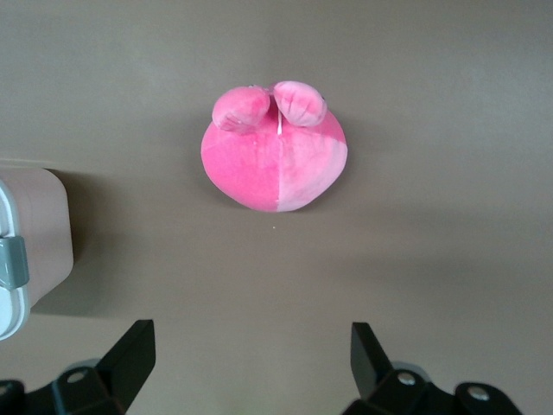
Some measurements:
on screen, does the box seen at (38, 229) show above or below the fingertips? Above.
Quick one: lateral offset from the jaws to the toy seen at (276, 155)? Right by 0.010m.
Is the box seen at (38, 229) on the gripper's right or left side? Left.
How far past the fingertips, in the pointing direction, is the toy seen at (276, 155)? 0.215m.
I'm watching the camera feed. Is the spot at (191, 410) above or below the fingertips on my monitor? Below.
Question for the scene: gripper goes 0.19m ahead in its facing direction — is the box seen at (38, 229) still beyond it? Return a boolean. True
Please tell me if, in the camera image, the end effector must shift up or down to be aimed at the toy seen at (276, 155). Up.
